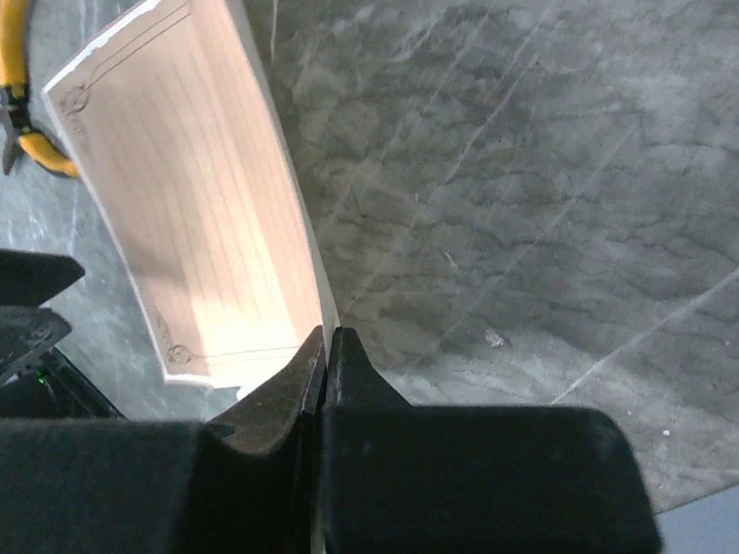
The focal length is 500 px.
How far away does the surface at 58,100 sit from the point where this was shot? 26.8 centimetres
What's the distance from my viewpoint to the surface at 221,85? 21.1 centimetres
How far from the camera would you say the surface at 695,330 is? 13.4 centimetres
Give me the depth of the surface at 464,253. 16.8 centimetres
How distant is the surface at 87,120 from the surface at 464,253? 22.1 centimetres
